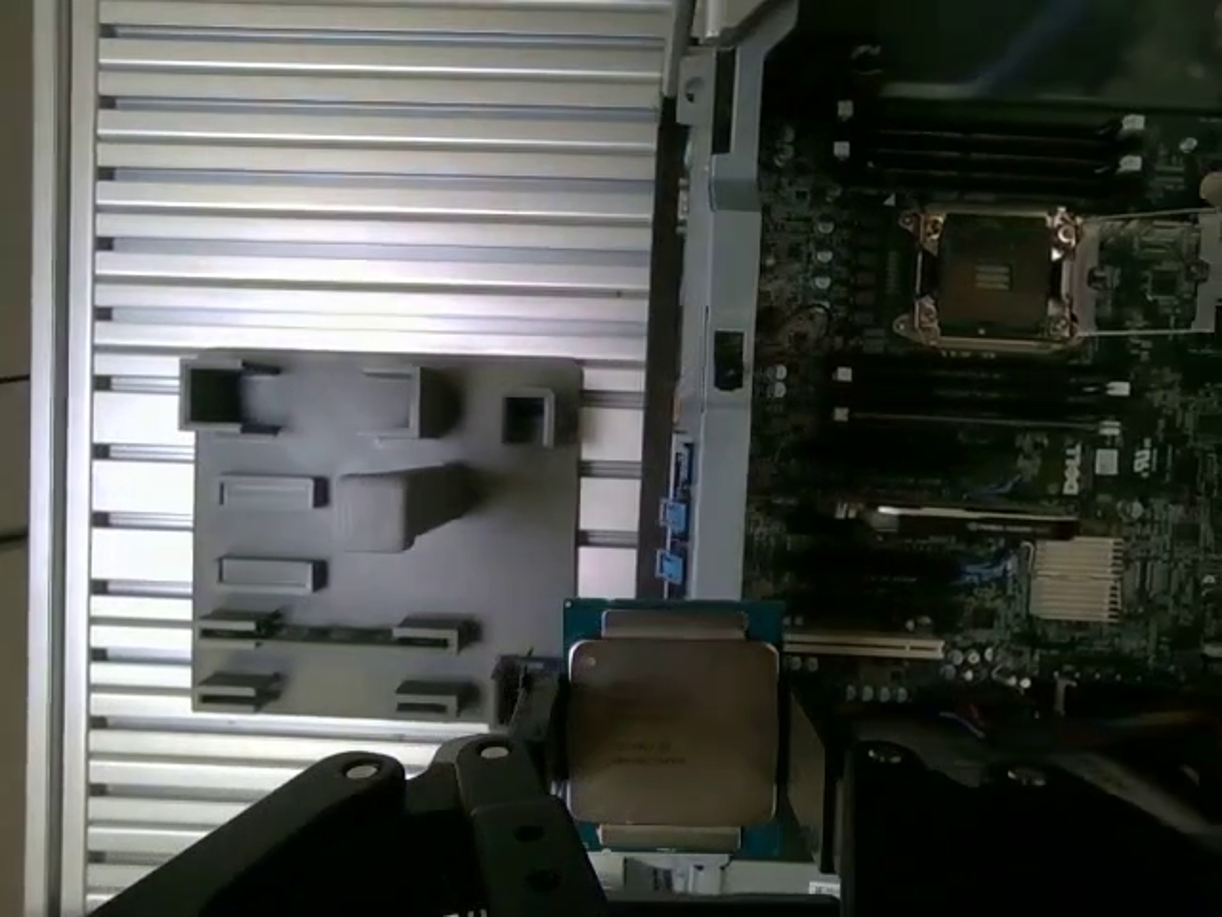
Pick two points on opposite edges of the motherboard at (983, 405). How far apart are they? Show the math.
Physical size ~ 30.8 cm
Edge pixels: (983, 107), (983, 686)
Apparent size = 686 - 107 = 579 px
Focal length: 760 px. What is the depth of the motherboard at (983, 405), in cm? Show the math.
Depth = focal length * physical size / apparent size = 760 * 30.8 / 579 = 40.4 cm
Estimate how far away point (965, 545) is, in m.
0.404
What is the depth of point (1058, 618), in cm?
40.2
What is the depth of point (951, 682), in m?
0.401
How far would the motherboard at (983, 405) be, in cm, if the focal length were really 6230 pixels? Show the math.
Depth = focal length * physical size / apparent size = 6230 * 30.8 / 579 = 331.4 cm
